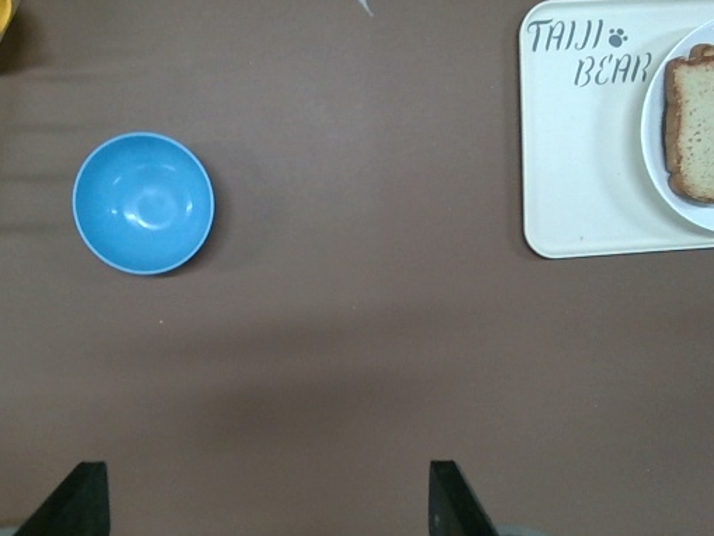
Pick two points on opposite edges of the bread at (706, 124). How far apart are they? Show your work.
Physical span ≈ 15.2 cm
Opposite edges: (706, 47), (706, 202)
Apparent span = 202 - 47 = 155 px
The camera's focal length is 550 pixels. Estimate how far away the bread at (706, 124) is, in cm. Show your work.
Depth = focal length · physical span / apparent span = 550 · 15.2 / 155 = 53.9 cm
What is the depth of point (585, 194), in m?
0.577
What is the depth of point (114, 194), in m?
0.539
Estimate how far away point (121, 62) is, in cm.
55.0
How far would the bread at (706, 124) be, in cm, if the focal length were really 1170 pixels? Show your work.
Depth = focal length · physical span / apparent span = 1170 · 15.2 / 155 = 114.7 cm
